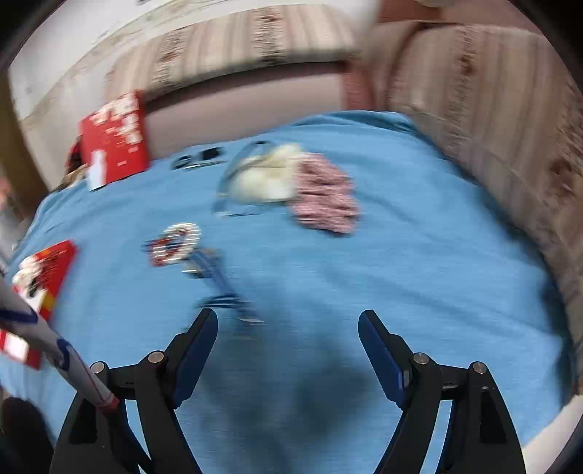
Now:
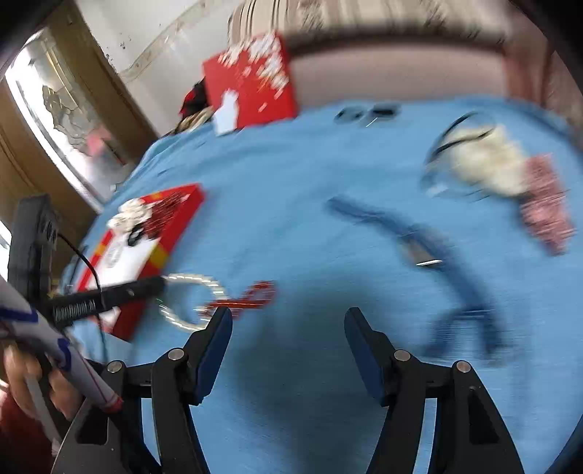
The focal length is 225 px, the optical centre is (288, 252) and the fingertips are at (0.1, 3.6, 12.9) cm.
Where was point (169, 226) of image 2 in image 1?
[54, 276]
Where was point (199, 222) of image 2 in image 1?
[74, 271]
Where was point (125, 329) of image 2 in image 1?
[35, 360]
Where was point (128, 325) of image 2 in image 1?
[36, 356]
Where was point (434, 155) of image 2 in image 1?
[222, 185]
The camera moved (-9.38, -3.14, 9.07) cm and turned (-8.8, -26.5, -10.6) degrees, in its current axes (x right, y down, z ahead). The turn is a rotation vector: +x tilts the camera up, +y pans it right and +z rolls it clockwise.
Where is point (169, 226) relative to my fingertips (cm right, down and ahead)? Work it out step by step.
Match in image 1: (54, 276)
Lens distortion: too large to triangulate
Depth by eye: about 28.6 cm
Right of the camera: about -16.9 cm
Down from the camera: about -3.6 cm
From the fingertips = (right, down, depth) - fingertips = (-16.9, -3.6, 28.6) - (0.1, 3.6, 12.9) = (-17.0, -7.2, 15.7) cm
Between the fingers? no
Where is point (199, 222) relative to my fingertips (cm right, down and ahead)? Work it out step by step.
Match in image 1: (74, 271)
Lens distortion: too large to triangulate
Depth by eye: about 30.6 cm
Right of the camera: about -12.8 cm
Down from the camera: about -4.2 cm
From the fingertips = (right, down, depth) - fingertips = (-12.8, -4.2, 30.6) - (0.1, 3.6, 12.9) = (-12.9, -7.8, 17.7) cm
Between the fingers? no
